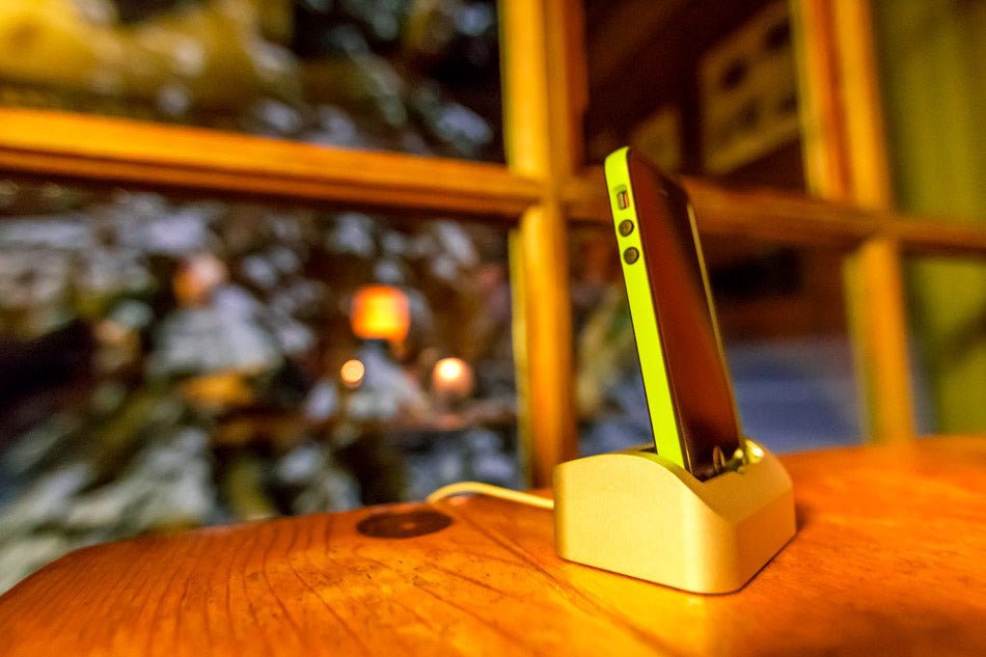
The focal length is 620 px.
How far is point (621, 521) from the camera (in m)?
0.198
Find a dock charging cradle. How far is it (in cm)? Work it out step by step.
Pixel: (673, 517)
Endpoints: (554, 511), (793, 525)
Apparent span = √((793 − 554)² + (525 − 511)²) = 239 px
Physical span ≈ 7.5 cm
Depth = focal length × physical span ÷ apparent span = 620 × 7.5 ÷ 239 = 19.5 cm
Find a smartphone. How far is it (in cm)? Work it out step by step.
Pixel: (674, 319)
Endpoints: (633, 151), (708, 477)
Apparent span = √((708 − 633)² + (477 − 151)²) = 335 px
Physical span ≈ 11.8 cm
Depth = focal length × physical span ÷ apparent span = 620 × 11.8 ÷ 335 = 21.8 cm
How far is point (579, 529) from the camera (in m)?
0.208
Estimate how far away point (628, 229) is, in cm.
21.2
